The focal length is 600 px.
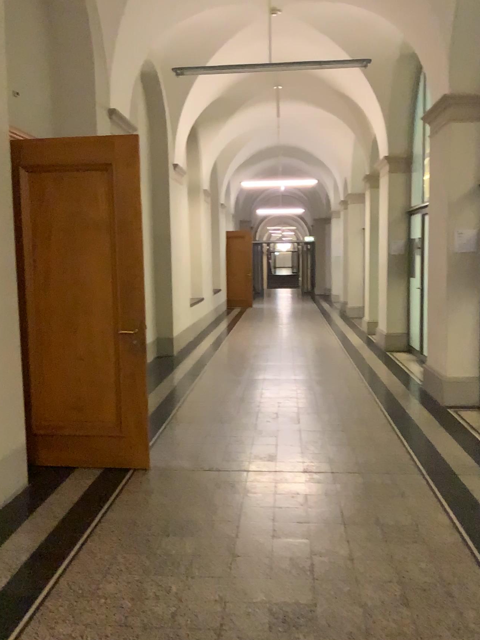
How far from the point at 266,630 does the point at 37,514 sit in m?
1.72

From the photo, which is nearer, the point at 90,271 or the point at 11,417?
the point at 11,417

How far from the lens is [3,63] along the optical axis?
11.9 ft

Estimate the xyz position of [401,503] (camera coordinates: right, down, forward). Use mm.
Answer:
(985, 1121, 3661)

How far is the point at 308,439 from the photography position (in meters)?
4.86

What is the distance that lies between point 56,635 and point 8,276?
2.16 m

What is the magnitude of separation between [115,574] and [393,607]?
1293mm

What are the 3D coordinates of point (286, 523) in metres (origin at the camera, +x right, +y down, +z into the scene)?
(0.26, 1.15, 3.40)

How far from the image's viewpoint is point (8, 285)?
3755 mm

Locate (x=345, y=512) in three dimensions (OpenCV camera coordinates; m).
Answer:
(0.62, 1.13, 3.54)

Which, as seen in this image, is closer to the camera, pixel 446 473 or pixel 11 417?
pixel 11 417

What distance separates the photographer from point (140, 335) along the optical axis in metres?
4.28

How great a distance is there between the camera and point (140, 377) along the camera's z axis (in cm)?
427

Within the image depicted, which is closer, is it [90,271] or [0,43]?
[0,43]

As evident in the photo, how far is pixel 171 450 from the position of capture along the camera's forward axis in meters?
4.71

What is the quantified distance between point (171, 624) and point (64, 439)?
2.17 metres

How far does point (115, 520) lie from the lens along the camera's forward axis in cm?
346

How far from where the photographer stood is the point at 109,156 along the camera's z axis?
4.11 metres

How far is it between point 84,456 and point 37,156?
2.18 metres

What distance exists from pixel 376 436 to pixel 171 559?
2375 mm

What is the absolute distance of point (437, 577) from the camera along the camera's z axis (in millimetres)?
2847
